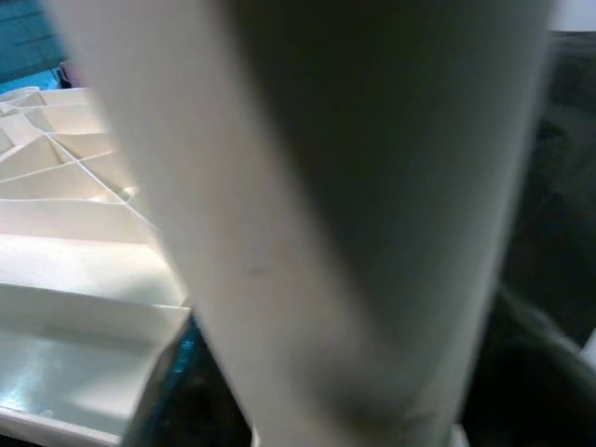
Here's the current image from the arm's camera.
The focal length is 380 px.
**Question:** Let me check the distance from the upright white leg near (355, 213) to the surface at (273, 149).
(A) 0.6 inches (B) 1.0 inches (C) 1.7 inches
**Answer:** A

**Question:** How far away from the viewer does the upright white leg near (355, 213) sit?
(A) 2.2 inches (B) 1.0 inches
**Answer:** A

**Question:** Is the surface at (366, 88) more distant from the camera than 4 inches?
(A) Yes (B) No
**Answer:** B

